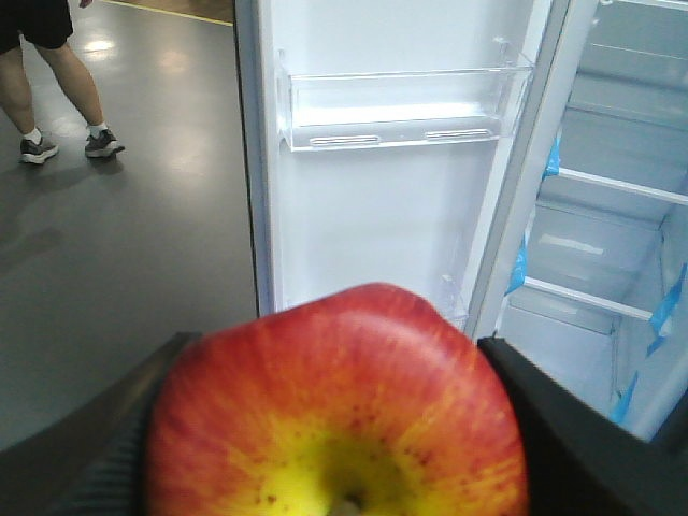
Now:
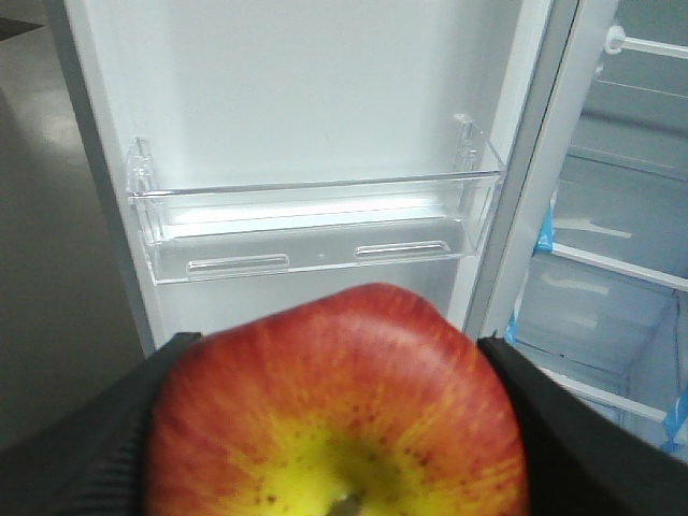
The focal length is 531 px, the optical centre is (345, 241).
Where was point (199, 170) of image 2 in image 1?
[315, 74]
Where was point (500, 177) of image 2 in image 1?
[532, 71]
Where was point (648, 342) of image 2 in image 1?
[633, 272]
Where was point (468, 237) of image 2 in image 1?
[504, 126]
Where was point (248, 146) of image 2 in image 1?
[351, 57]
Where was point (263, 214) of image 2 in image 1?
[356, 111]
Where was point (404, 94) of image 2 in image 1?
[463, 18]
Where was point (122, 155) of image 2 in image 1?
[274, 55]
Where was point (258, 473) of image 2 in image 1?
on the gripper
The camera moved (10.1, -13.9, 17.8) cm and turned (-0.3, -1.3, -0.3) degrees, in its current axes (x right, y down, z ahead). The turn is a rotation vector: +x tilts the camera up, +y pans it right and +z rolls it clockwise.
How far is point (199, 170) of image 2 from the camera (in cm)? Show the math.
Match in image 1: (315, 74)
Lens distortion: small
Corrected for the turn = (315, 74) rotated by (0.3, 1.3, 0.3) degrees = (328, 71)
Shift in x = 328 − 199 = 129 px
Pixels from centre = 328 − 345 = -17 px
Depth = (focal length × move right − pixels from centre × move ahead) ÷ shift = (531 × 10.1 − (-17) × 17.8) ÷ 129 = (5363.1 − (-302.6)) ÷ 129 = 5665.7 ÷ 129 = 43.9 cm
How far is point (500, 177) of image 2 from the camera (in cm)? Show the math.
Match in image 1: (532, 71)
Lens distortion: small
Corrected for the turn = (532, 71) rotated by (0.3, 1.3, 0.3) degrees = (547, 68)
Shift in y = 68 − 177 = -109 px
Pixels from centre = 68 − 241 = -173 px
Depth = (focal length × move down − pixels from centre × move ahead) ÷ shift = (531 × (-13.9) − (-173) × 17.8) ÷ (-109) = (-7380.9 − (-3079.4)) ÷ (-109) = -4301.5 ÷ (-109) = 39.5 cm
